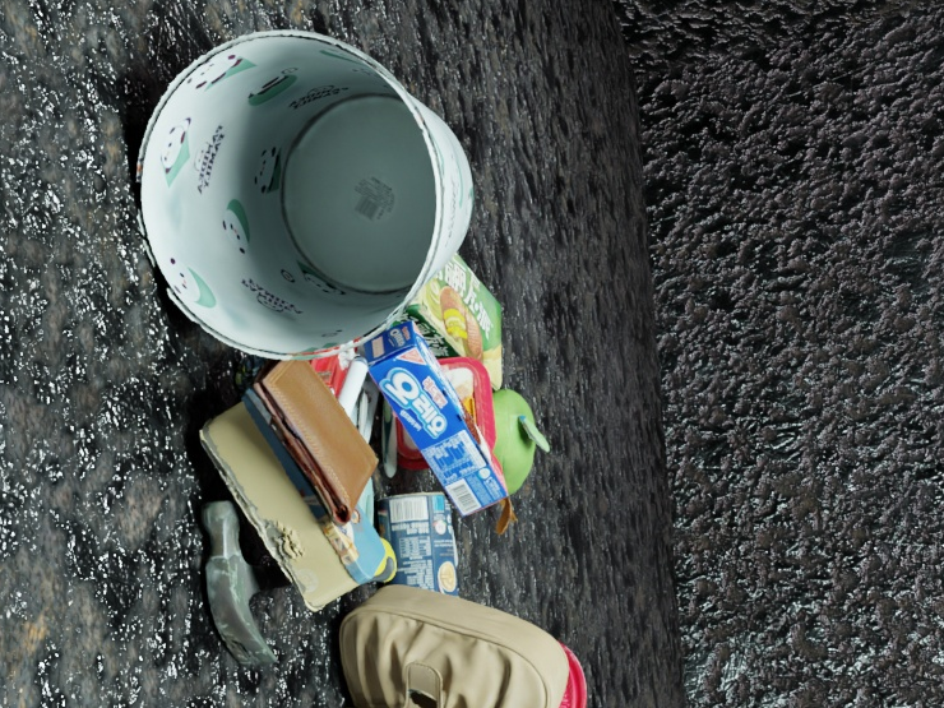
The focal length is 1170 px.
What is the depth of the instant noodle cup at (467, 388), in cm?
128.9
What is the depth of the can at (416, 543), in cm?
119.0
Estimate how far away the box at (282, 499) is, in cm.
89.8
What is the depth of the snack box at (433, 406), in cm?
115.9
